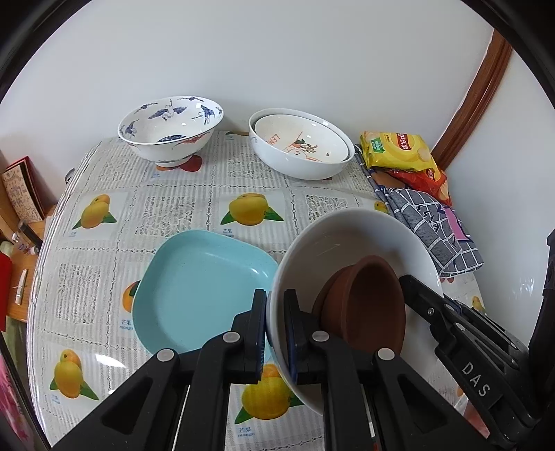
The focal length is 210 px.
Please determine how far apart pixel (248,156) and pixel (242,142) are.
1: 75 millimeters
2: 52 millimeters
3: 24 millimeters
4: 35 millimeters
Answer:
2: 52 millimeters
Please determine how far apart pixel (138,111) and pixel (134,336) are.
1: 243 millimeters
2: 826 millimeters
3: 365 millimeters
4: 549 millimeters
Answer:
3: 365 millimeters
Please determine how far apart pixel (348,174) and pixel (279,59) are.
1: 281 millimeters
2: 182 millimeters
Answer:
1: 281 millimeters
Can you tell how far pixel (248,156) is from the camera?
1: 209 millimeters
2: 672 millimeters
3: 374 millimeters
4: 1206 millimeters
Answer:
3: 374 millimeters
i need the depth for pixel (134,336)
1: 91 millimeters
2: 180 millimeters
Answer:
2: 180 millimeters
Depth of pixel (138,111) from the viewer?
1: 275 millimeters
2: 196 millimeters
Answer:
1: 275 millimeters
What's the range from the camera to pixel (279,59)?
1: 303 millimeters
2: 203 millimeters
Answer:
1: 303 millimeters
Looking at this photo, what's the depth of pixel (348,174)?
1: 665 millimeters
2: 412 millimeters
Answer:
2: 412 millimeters
